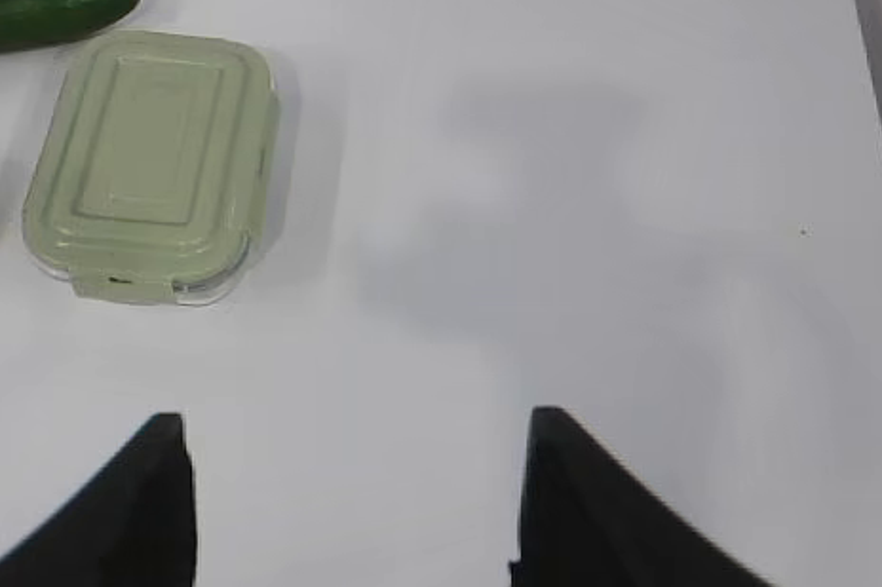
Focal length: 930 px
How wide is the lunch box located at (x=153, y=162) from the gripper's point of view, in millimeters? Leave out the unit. 107
